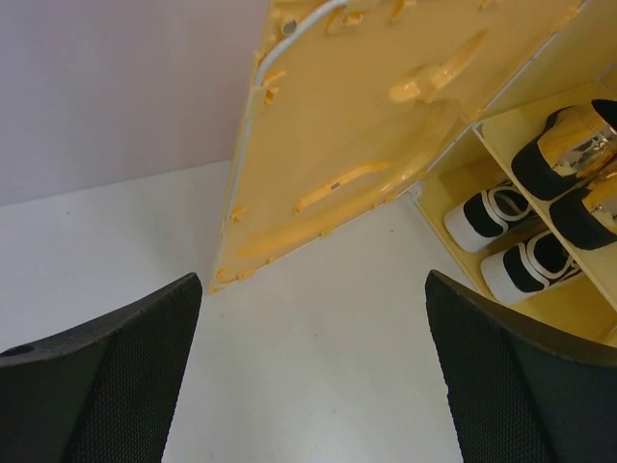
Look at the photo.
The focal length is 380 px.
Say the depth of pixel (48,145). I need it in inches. 15.0
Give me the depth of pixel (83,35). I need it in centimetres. 30.5
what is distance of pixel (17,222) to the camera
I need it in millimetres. 417
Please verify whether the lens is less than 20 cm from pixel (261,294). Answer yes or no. No
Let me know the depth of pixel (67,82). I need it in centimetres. 33.3
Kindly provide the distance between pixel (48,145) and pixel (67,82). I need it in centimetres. 8.2
